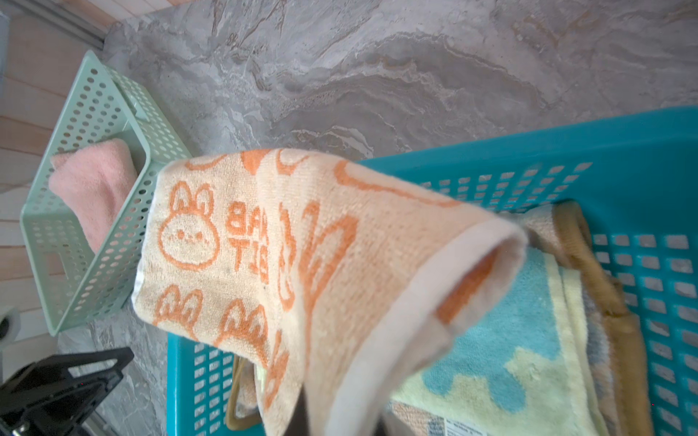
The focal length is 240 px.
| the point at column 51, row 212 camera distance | 18.8 inches |
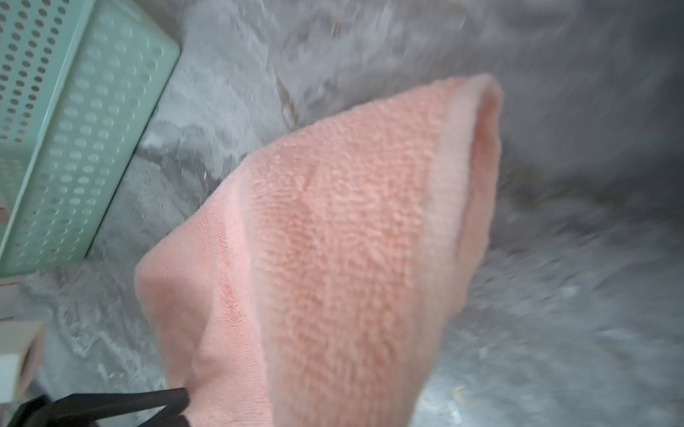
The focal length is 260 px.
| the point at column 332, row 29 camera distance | 8.1 inches |
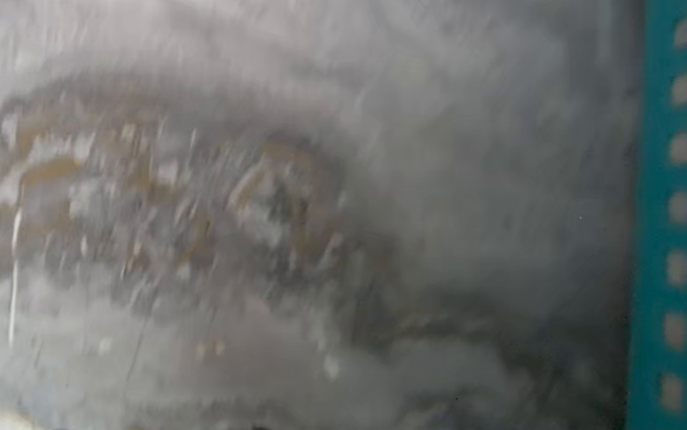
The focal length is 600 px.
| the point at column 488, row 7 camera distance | 5.8 inches |
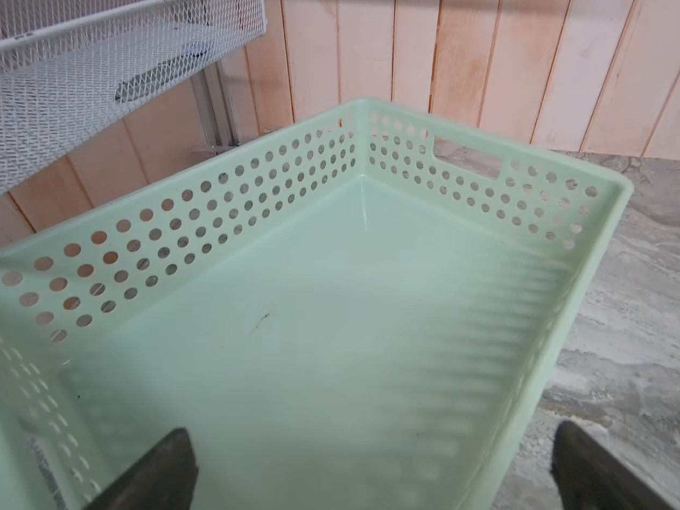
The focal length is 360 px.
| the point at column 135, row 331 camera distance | 10.4 inches |
